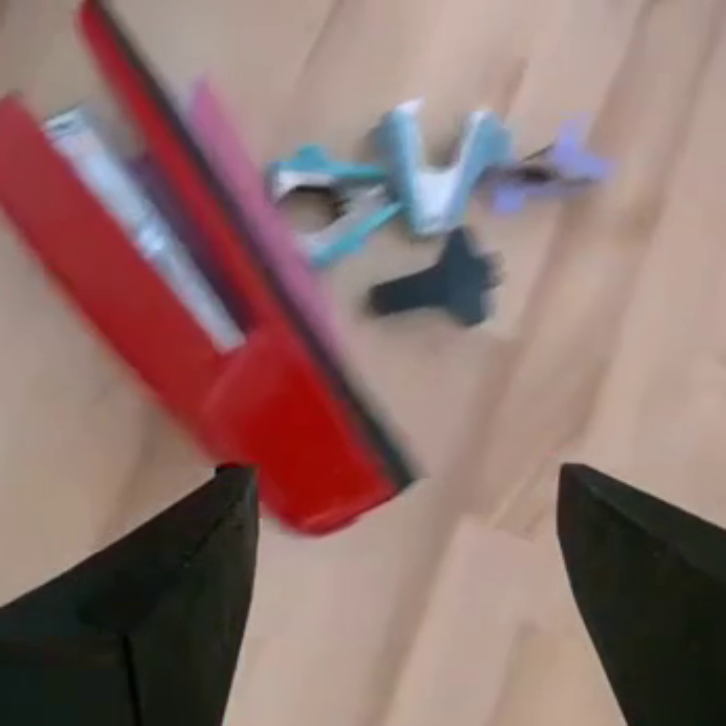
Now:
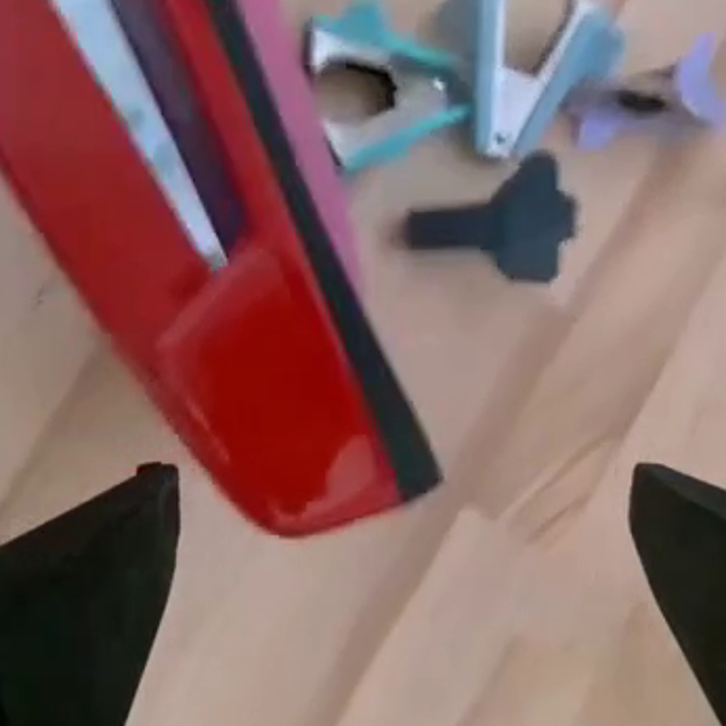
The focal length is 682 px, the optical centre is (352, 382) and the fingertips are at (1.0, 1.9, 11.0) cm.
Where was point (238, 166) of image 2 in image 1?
[240, 277]
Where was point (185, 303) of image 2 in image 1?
[216, 379]
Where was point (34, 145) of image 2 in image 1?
[98, 285]
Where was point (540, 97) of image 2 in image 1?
[456, 185]
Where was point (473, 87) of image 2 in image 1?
[402, 188]
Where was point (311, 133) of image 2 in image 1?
[286, 247]
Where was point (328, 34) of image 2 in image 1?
[287, 172]
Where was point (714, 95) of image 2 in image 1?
[596, 159]
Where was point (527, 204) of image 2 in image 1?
[455, 267]
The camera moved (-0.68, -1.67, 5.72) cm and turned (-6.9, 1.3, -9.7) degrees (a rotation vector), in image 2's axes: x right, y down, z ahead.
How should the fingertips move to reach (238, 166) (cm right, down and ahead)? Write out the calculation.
Same point in image 1: (240, 277)
Lens distortion: small
With the camera's turn undone = (240, 277) rotated by (6.9, -1.3, 9.7) degrees = (248, 171)
Parallax in x = 248 − 238 = 10 px
Pixels from centre = 248 − 352 = -104 px
Depth = (focal length × move right − pixels from centre × move ahead) / parallax = (682 × (-0.68) − (-104) × 5.72) / 10 = (-463.76 − (-594.88)) / 10 = 131.12 / 10 = 13.1 cm
Right of the camera = (x − centre x) × depth / focal length = (238 − 352) × 13.1 / 682 = -2.2 cm
Down from the camera = (y − centre y) × depth / focal length = (166 − 382) × 13.1 / 682 = -4.1 cm
Offset = (right, down, depth) − fingertips = (-2.2, -4.1, 13.1) − (1.0, 1.9, 11.0) = (-3.2, -6.0, 2.1) cm
Is that point where the fingertips would close? no
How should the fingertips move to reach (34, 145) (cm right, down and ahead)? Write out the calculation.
Same point in image 1: (98, 285)
Lens distortion: small
With the camera's turn undone = (98, 285) rotated by (6.9, -1.3, 9.7) degrees = (101, 154)
Parallax in x = 101 − 34 = 67 px
Pixels from centre = 101 − 352 = -251 px
Depth = (focal length × move right − pixels from centre × move ahead) / parallax = (682 × (-0.68) − (-251) × 5.72) / 67 = (-463.76 − (-1435.72)) / 67 = 971.96 / 67 = 14.5 cm
Right of the camera = (x − centre x) × depth / focal length = (34 − 352) × 14.5 / 682 = -6.8 cm
Down from the camera = (y − centre y) × depth / focal length = (145 − 382) × 14.5 / 682 = -5.0 cm
Offset = (right, down, depth) − fingertips = (-6.8, -5.0, 14.5) − (1.0, 1.9, 11.0) = (-7.8, -6.9, 3.5) cm
Is that point where the fingertips would close? no
